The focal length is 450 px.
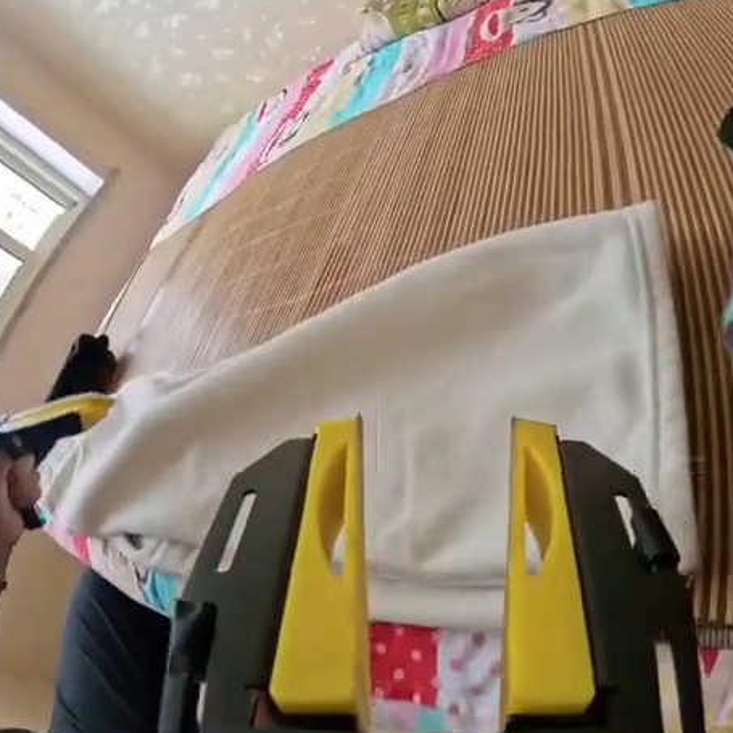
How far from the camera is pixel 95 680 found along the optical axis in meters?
0.483

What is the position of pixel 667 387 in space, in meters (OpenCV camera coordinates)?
(0.161, 0.007, 0.209)

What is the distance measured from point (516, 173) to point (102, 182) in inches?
82.79

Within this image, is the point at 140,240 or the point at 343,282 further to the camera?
the point at 140,240

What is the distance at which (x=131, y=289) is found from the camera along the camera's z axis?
1.379 metres

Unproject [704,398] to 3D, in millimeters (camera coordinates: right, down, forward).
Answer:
(197, 13, 217)

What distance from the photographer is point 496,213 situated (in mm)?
426

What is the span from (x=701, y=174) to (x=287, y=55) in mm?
1695

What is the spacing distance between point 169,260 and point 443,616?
123.5cm

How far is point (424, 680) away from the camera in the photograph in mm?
228

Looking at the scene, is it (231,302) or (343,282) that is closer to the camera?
(343,282)

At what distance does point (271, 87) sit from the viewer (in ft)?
5.450

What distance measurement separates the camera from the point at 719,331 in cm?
23.0

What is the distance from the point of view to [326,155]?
0.854m

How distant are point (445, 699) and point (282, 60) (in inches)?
76.82

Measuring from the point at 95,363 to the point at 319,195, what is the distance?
0.682 metres

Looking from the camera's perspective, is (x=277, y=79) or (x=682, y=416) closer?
(x=682, y=416)

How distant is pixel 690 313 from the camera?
9.83 inches

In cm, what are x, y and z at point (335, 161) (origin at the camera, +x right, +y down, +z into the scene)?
(-6.3, -37.5, 79.7)

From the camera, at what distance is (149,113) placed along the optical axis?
73.80 inches

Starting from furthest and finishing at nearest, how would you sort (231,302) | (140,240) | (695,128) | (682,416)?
(140,240) > (231,302) > (695,128) > (682,416)

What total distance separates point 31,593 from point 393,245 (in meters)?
1.950

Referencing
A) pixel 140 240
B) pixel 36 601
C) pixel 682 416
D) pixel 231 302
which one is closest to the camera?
pixel 682 416
